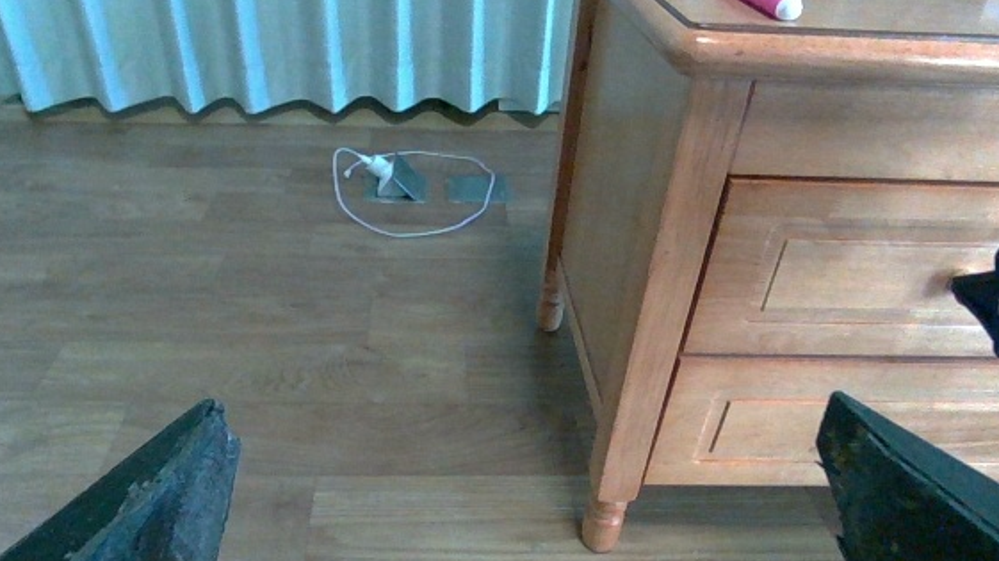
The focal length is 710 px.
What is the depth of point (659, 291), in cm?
49.8
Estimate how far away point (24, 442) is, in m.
0.805
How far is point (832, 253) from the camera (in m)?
0.487
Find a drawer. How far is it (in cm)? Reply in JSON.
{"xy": [823, 268], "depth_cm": 49.3}
